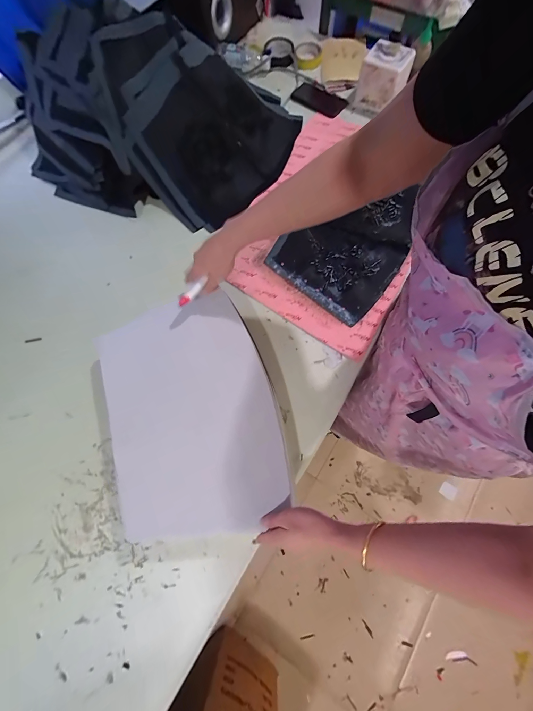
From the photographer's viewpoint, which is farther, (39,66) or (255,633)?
(255,633)

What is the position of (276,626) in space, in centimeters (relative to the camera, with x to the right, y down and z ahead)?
(3.7, 101.3, 104.0)

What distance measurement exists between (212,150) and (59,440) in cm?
76.9

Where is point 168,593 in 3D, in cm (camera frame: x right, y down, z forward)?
(-17.2, 41.9, 49.0)

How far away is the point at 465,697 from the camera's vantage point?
3.134 ft

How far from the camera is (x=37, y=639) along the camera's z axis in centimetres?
47.8

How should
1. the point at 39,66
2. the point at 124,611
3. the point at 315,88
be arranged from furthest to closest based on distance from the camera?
1. the point at 315,88
2. the point at 39,66
3. the point at 124,611

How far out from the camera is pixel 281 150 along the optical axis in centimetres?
80.2

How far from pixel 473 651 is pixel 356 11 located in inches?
92.79

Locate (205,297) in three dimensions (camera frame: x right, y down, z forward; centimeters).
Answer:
(-12.6, -12.0, 57.3)

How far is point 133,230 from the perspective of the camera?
0.738 m

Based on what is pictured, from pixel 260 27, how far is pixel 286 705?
229.3 cm

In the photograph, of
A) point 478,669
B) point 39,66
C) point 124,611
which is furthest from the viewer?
point 478,669

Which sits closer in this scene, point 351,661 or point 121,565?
point 121,565

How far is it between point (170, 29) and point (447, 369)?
0.933 metres

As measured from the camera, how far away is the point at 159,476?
1.620ft

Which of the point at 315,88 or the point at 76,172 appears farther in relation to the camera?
the point at 315,88

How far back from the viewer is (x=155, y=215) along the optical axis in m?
0.753

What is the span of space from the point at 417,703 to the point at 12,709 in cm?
122.5

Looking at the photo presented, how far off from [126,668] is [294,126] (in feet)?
4.255

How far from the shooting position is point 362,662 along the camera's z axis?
100.4 centimetres

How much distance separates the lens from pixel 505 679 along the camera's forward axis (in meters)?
0.973

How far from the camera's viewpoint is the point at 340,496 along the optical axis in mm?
1181
